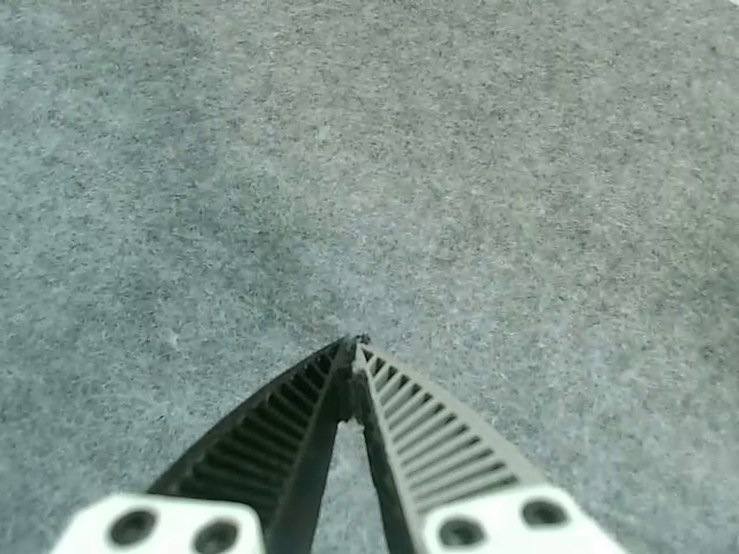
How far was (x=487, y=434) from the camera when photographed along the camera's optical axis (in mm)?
95

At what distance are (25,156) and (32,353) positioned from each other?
0.278 ft

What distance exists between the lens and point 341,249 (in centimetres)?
21.3

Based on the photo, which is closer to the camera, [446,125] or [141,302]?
[141,302]

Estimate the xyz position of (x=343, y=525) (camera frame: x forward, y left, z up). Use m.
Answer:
(0.174, 0.008, -0.083)

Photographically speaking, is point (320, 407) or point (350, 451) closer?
point (320, 407)

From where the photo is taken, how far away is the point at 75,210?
0.208m

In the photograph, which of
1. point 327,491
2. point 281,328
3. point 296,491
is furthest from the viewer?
point 281,328

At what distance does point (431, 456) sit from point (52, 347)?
157 millimetres

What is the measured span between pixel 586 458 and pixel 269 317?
0.128 meters

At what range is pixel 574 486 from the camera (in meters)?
0.187

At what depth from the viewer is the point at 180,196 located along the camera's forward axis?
0.705 ft

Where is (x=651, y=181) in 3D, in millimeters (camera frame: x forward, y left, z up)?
(242, -131, 43)

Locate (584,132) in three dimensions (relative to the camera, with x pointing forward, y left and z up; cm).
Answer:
(24.9, -10.3, 6.8)

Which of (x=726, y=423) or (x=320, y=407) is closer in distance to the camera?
(x=320, y=407)

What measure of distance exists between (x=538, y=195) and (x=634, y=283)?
0.055 metres

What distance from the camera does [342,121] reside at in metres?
0.237

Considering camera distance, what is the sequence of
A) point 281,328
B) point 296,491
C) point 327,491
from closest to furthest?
point 296,491
point 327,491
point 281,328

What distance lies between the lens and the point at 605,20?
279 mm

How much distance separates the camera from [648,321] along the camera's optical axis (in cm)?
21.5

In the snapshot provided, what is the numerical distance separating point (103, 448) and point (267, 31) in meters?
0.196

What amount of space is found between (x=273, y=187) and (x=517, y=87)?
131 millimetres

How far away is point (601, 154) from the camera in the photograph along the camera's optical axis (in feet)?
0.804
